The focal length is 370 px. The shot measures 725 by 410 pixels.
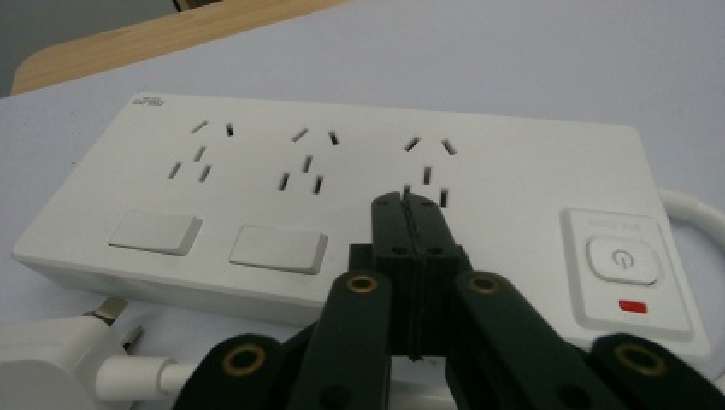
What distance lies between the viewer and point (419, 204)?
98mm

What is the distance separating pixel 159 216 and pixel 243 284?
42 millimetres

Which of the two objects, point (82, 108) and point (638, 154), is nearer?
point (638, 154)

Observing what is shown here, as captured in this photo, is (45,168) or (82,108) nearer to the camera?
(45,168)

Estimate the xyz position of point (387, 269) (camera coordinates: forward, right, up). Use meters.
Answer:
(0.078, 0.005, -0.013)

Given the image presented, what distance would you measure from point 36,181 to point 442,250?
20.3 centimetres

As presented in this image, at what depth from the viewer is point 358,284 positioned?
0.241 feet

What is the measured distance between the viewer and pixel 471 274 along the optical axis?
7.5cm

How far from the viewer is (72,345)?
0.314 ft

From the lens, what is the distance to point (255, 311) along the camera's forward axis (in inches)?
4.86

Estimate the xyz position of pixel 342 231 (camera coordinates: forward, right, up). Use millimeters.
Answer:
(121, -6, -9)

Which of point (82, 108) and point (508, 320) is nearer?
point (508, 320)

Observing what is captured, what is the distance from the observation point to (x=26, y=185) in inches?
7.01

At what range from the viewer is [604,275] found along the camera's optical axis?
104 millimetres

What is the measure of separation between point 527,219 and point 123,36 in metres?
0.317

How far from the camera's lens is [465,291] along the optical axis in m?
0.070

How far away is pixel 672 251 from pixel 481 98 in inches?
4.35

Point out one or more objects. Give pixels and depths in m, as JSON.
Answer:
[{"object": "white plug", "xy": [52, 363], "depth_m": 0.091}, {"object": "round power button", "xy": [623, 258], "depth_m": 0.107}]
